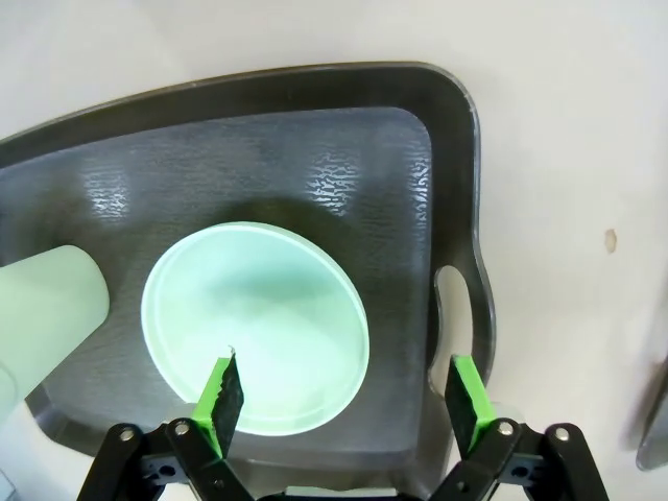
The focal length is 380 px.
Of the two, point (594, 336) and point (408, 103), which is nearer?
point (408, 103)

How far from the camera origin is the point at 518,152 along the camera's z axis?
0.18 m

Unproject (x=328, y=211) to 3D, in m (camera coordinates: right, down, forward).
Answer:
(-0.004, -0.025, 0.203)

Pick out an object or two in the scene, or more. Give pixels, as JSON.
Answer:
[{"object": "mint bowl", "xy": [256, 329]}]

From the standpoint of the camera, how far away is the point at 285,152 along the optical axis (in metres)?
0.20

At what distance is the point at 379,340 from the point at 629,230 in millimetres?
176

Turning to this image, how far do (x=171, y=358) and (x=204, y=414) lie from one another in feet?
0.30

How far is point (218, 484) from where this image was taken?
0.08 m

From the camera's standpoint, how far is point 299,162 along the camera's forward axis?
7.71 inches

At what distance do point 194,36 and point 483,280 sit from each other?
206 millimetres

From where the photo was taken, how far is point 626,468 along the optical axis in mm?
248

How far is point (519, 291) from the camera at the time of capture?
20.8 centimetres

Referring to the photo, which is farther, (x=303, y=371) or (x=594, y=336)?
(x=594, y=336)

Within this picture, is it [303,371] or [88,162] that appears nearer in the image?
[303,371]

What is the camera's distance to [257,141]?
19.5 centimetres

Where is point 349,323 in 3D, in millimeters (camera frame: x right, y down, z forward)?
(6, 29, 169)

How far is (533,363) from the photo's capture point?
22.2 cm

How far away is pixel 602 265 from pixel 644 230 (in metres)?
0.04
